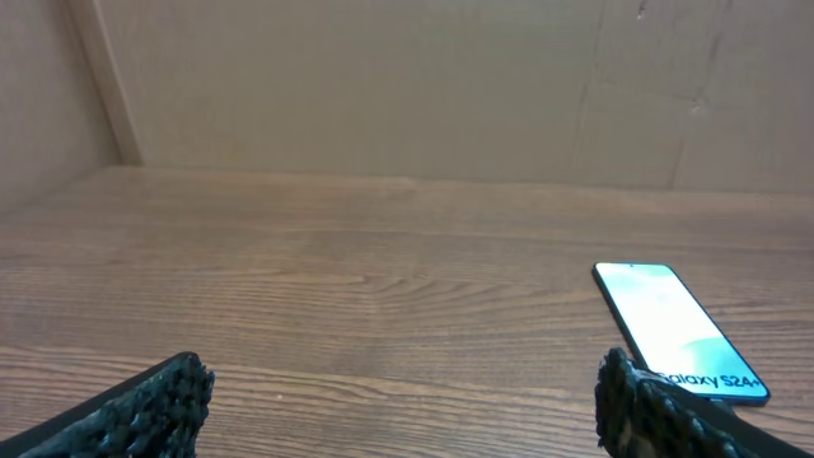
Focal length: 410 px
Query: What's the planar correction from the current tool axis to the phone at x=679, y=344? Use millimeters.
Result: Right: 213 mm; down: 149 mm.
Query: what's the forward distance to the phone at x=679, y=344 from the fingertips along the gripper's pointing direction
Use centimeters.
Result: Around 17.8 cm.
